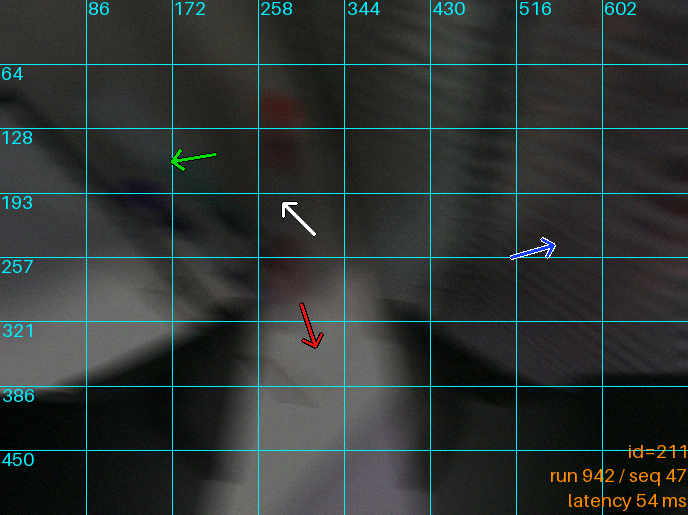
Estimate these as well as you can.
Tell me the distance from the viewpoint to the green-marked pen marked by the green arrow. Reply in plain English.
13.8 centimetres or so.
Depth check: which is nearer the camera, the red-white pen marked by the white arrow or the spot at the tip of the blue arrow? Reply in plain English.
The spot at the tip of the blue arrow, I think.
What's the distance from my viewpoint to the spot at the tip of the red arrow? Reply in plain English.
Approximately 35.0 centimetres.
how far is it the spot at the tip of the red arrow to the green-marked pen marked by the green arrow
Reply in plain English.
Approximately 23.9 centimetres.
